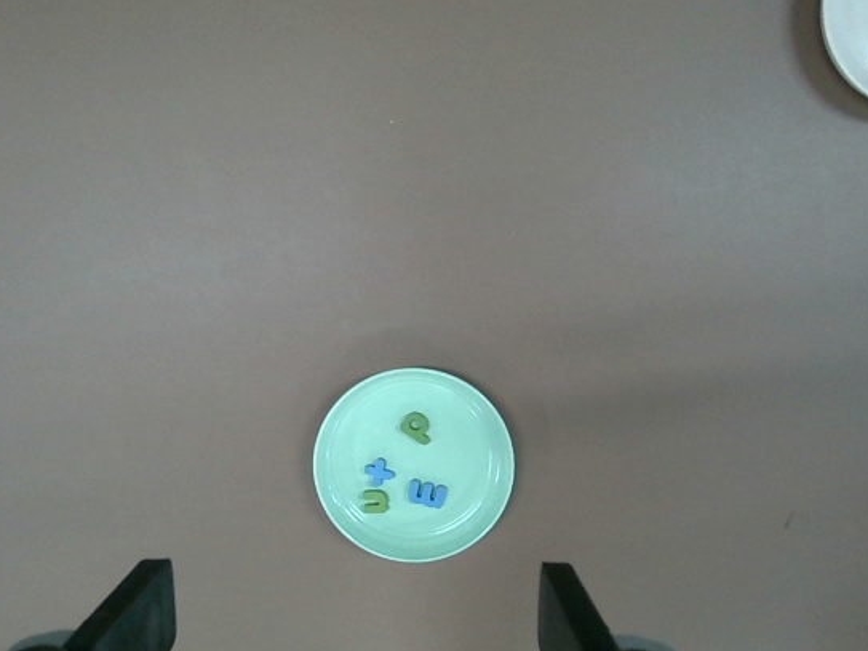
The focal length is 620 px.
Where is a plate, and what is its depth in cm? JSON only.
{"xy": [413, 464], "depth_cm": 63.7}
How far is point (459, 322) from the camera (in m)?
0.619
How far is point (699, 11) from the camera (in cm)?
57.1
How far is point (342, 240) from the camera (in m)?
0.613
